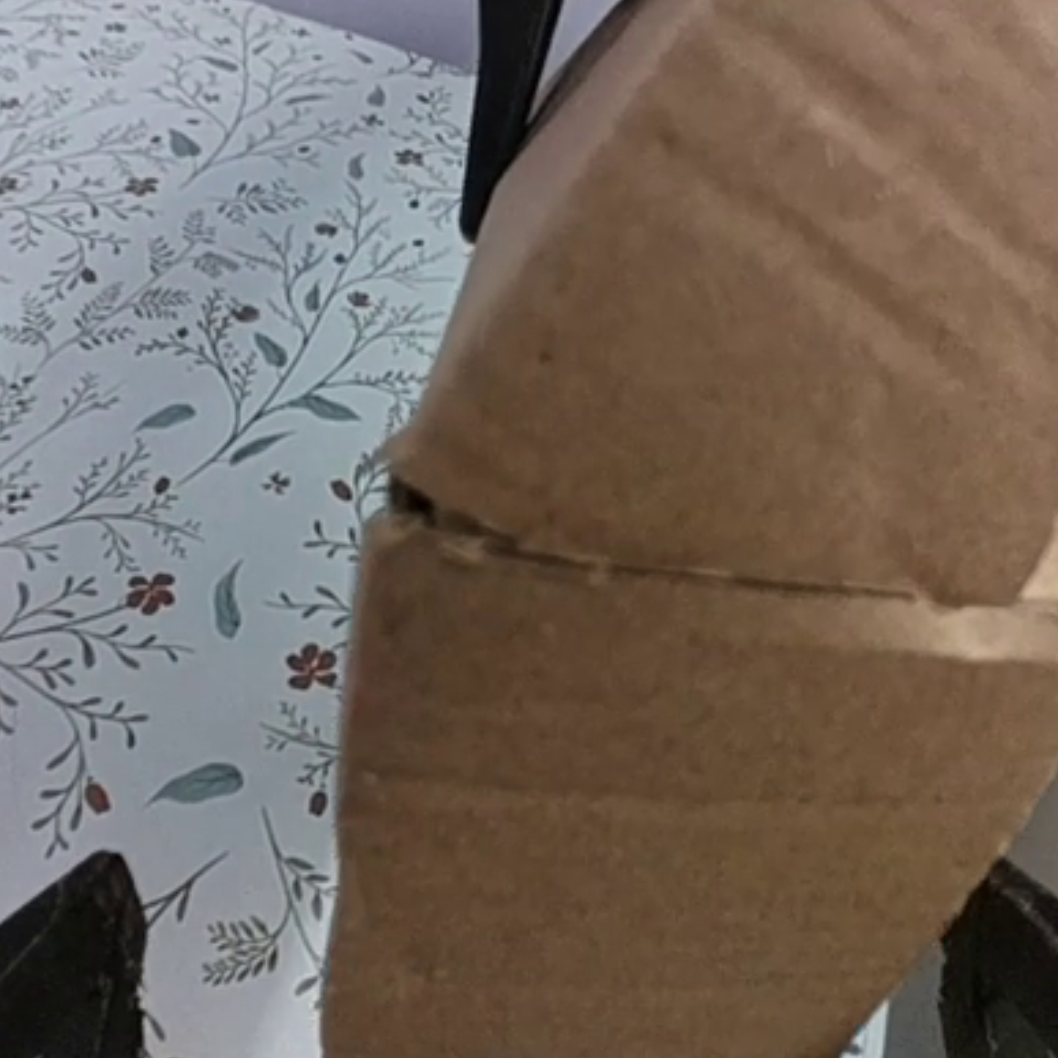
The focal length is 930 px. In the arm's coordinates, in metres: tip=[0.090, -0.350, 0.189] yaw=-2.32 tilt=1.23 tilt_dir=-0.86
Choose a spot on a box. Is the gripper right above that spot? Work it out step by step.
Box: at (742, 635)
Spot straight below the gripper: (544, 925)
Gap right in the image ~ -0.008 m (measured parallel to the ground, though from here the point appears right of the landing spot)
Gap up in the image ~ 0.001 m
Image right, in the arm's axes = (cos(yaw), sin(yaw)) = (cos(-2.32), sin(-2.32)) = (-0.681, -0.732)
Image up, in the arm's axes = (-sin(yaw), cos(yaw)) = (0.732, -0.681)
Move = gap right * image right + gap up * image up = -0.008 * (-0.681, -0.732) + 0.001 * (0.732, -0.681) = (0.006, 0.005) m
New position = tip + move = (0.090, -0.350) + (0.006, 0.005) = (0.096, -0.345) m
Distance to move = sqrt(0.006**2 + 0.005**2) = 0.008 m
Lined up (within 0.02 m)? 0.008 < 0.02, so yes
